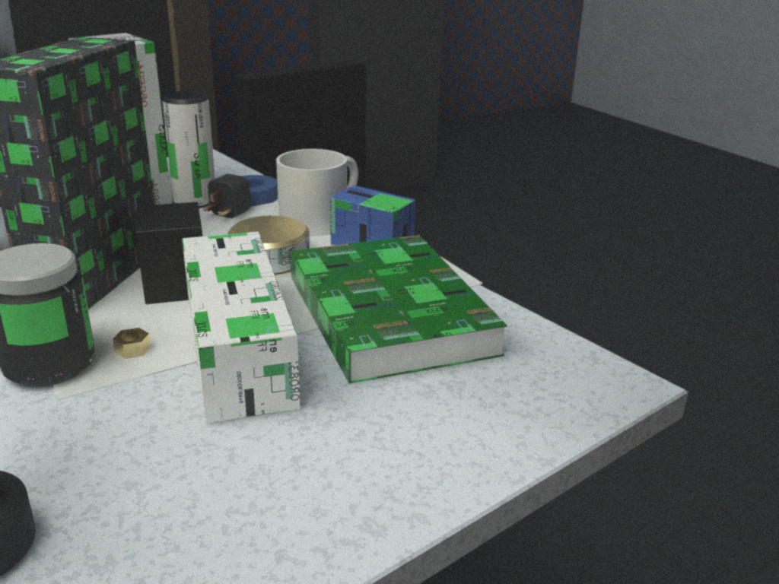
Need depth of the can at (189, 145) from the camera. roughly 92.6cm
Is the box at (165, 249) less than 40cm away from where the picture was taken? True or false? false
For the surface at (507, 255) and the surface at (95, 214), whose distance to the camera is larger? the surface at (507, 255)
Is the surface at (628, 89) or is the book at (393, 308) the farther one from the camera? the surface at (628, 89)
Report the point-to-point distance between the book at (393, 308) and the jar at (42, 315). roughly 27.8cm
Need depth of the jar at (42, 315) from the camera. roughly 58.5cm
